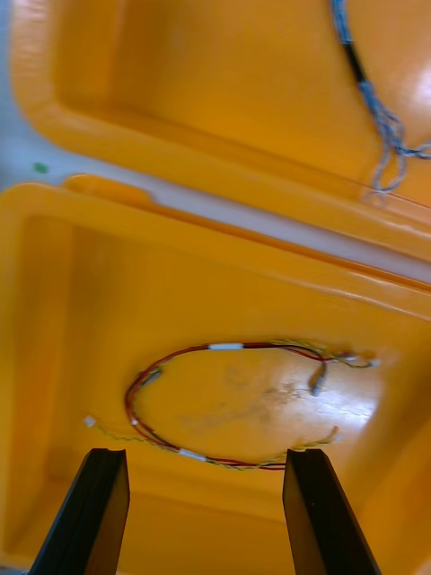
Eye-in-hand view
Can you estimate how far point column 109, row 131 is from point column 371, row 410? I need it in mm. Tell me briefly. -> Point column 109, row 131 lies at a distance from point column 371, row 410 of about 275 mm.
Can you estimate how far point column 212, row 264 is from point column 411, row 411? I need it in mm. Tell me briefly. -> Point column 212, row 264 lies at a distance from point column 411, row 411 of about 205 mm.
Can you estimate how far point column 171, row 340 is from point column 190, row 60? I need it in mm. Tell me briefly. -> Point column 171, row 340 lies at a distance from point column 190, row 60 of about 173 mm.
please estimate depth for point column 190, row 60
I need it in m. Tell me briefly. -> The depth of point column 190, row 60 is 0.180 m.
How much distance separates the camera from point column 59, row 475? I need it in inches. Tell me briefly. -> Relative to the camera, point column 59, row 475 sits at a depth of 12.6 in.
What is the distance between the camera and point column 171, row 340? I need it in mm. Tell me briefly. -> The camera sees point column 171, row 340 at a depth of 255 mm.
